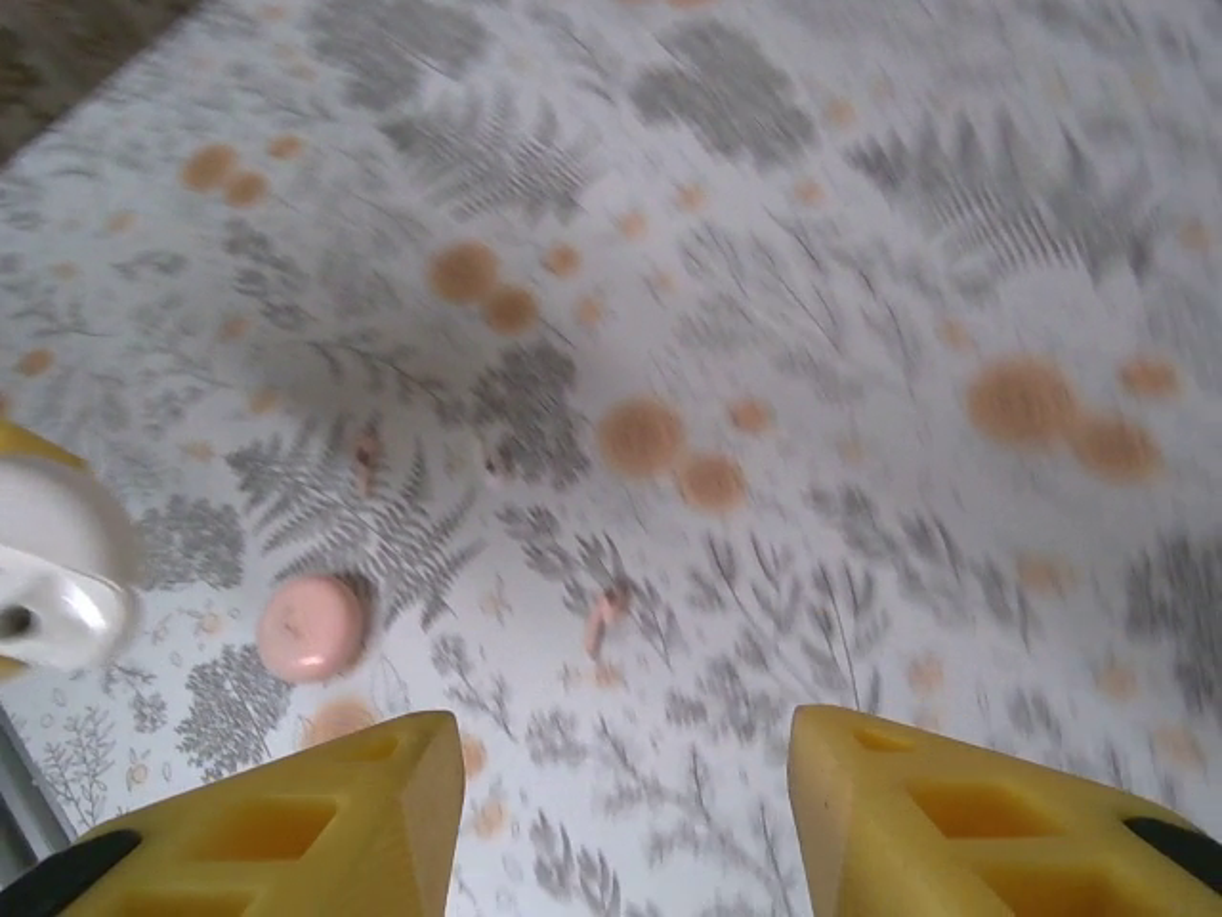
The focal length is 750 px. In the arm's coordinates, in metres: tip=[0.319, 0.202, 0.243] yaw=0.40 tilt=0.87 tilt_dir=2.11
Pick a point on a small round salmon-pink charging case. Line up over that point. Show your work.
Small round salmon-pink charging case: pixel (312, 625)
Spot straight below the gripper: (716, 775)
Error right in the image: about -0.175 m
Error up in the image: about 0.064 m
Image right, in the arm's axes = (cos(yaw), sin(yaw)) = (cos(0.40), sin(0.40)) = (0.921, 0.389)
Image up, in the arm's axes = (-sin(yaw), cos(yaw)) = (-0.389, 0.921)
Move = error right * image right + error up * image up = -0.175 * (0.921, 0.389) + 0.064 * (-0.389, 0.921) = (-0.186, -0.009) m
New position = tip + move = (0.319, 0.202) + (-0.186, -0.009) = (0.133, 0.193) m
Length of the move = sqrt((-0.186)^2 + (-0.009)^2) = 0.186 m
Already lined up (within 0.02 m)? 0.186 >= 0.02, so no
